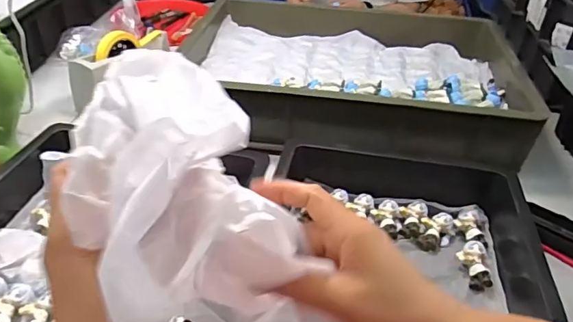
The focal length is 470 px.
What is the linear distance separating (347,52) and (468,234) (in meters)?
0.457

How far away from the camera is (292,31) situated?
1.007 m

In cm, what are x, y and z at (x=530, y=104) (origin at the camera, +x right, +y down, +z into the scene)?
(35.3, -8.1, 66.9)

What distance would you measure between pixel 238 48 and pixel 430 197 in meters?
0.466

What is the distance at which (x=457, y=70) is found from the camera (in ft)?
2.841

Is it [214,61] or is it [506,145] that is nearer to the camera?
[506,145]

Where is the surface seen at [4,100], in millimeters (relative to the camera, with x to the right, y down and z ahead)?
(-356, -76, 609)

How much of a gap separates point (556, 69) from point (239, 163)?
1.639 feet

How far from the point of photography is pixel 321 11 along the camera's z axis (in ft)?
3.404

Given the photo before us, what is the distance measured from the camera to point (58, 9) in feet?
3.184

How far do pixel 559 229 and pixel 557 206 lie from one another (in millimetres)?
83

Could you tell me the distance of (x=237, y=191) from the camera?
0.762 feet

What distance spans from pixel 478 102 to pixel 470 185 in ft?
0.572

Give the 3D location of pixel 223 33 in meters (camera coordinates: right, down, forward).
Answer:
(-0.124, -0.252, 0.942)

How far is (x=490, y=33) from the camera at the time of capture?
0.887 m

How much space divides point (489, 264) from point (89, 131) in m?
0.495

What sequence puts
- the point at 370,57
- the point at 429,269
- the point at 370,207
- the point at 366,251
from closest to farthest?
the point at 366,251, the point at 429,269, the point at 370,207, the point at 370,57

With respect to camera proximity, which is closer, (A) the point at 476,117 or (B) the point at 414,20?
(A) the point at 476,117

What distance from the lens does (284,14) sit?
1.020 metres

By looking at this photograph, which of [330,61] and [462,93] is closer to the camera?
[462,93]

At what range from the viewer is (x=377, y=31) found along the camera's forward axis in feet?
3.386

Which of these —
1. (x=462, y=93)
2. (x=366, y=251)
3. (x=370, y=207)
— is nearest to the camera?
(x=366, y=251)

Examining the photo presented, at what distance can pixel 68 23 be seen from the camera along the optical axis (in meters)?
1.019
